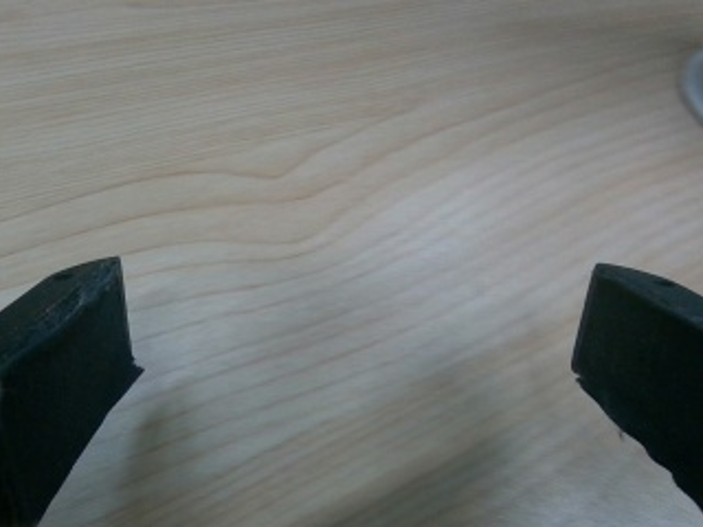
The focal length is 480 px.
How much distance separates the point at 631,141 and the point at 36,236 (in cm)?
19.8

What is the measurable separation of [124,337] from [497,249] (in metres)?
0.105

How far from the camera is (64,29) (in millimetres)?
177

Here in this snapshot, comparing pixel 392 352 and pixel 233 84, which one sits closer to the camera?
pixel 392 352

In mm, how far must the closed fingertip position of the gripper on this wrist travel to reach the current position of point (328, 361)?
17

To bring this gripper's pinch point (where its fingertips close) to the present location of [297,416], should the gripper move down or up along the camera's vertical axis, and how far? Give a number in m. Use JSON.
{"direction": "down", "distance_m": 0.027}

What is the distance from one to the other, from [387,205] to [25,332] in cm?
10.7

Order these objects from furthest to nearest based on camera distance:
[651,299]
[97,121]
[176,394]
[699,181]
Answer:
[699,181] → [97,121] → [176,394] → [651,299]

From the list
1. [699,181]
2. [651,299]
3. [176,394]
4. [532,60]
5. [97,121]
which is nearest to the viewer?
[651,299]

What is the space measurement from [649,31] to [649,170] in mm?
96

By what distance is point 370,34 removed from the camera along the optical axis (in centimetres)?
19.9

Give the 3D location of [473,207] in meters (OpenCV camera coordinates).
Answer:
(0.037, -0.017, 0.151)

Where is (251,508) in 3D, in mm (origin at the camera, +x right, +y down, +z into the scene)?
(-21, 51, 97)

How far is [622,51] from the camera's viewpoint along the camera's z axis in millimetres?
214

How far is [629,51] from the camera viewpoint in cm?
21.4

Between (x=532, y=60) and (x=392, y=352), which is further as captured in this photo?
(x=532, y=60)

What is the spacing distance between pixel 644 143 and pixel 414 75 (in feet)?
0.282

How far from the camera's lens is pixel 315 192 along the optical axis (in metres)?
0.146

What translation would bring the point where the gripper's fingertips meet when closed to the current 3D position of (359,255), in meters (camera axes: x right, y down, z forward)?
(0.003, -0.010, 0.021)

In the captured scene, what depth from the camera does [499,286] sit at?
0.136 meters

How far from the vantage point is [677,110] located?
0.633ft

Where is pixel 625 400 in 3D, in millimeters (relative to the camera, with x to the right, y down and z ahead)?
(46, 23, 84)

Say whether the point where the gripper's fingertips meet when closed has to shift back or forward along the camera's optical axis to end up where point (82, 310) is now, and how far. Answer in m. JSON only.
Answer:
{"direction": "back", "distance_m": 0.045}

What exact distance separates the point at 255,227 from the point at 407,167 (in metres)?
0.054

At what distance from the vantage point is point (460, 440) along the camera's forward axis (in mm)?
112

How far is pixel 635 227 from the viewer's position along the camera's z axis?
0.156 meters

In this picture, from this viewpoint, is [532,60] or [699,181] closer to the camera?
[699,181]
